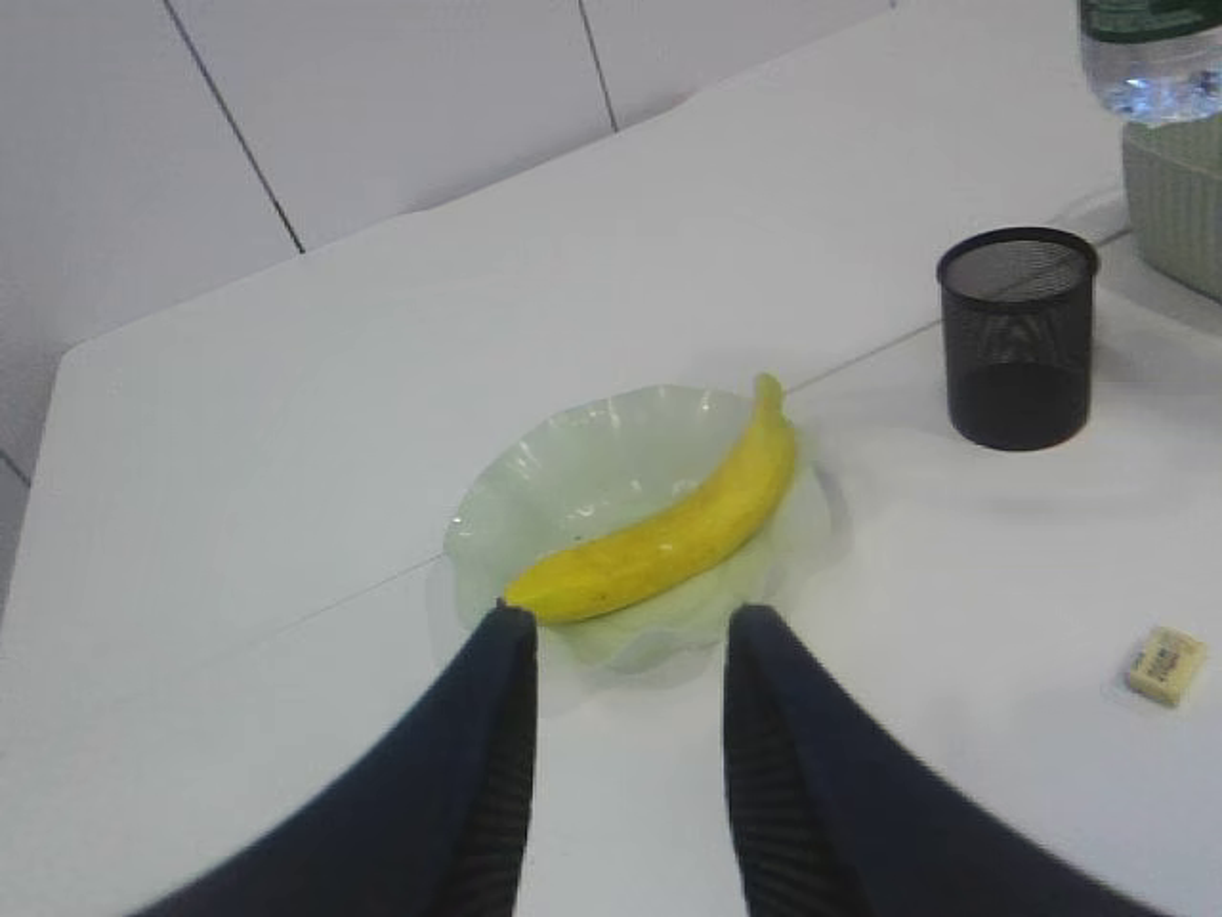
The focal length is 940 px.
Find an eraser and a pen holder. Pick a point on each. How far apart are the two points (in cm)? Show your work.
Eraser: at (1165, 663), depth ≈ 41.7 cm
Pen holder: at (1018, 335), depth ≈ 50.5 cm
Difference in the image plane ≈ 15.6 cm
Depth difference = 50.5 − 41.7 = 8.8 cm
Total distance = √(difference in the image plane² + depth difference²) = √(15.6² + 8.8²) = 17.9 cm
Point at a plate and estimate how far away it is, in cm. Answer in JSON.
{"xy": [516, 516], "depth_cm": 57.4}
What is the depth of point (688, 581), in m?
0.53
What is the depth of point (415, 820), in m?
0.07
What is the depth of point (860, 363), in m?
0.65
